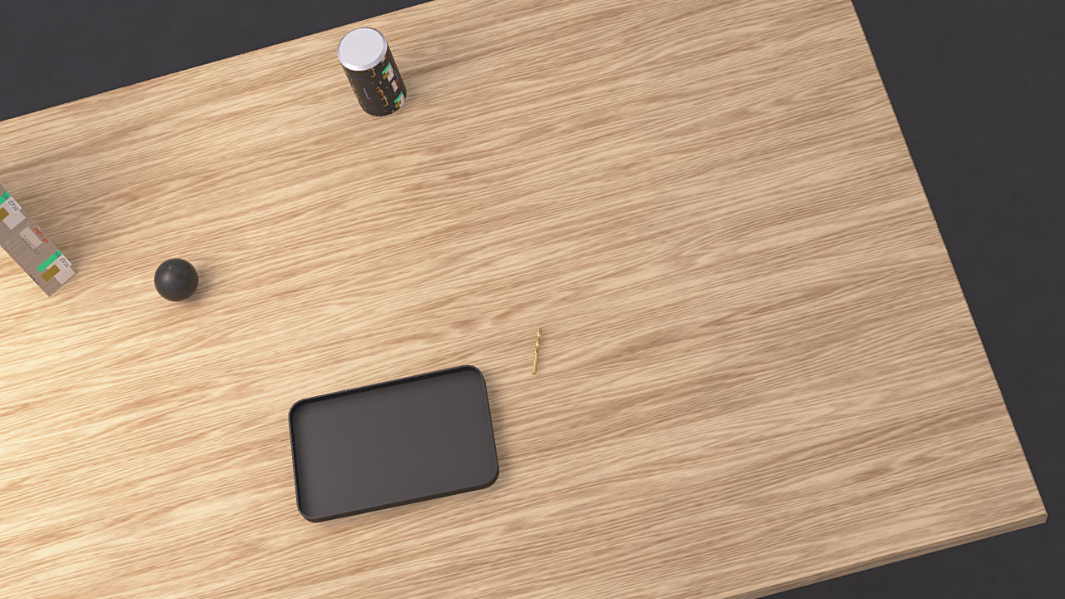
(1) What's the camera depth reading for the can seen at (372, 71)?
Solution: 7.2 ft
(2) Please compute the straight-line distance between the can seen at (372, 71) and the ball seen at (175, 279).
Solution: 1.2 ft
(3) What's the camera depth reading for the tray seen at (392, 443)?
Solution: 6.9 ft
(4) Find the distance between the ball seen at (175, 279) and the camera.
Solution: 7.1 ft
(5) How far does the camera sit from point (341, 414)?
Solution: 6.9 ft
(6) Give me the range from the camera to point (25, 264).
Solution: 7.2 ft
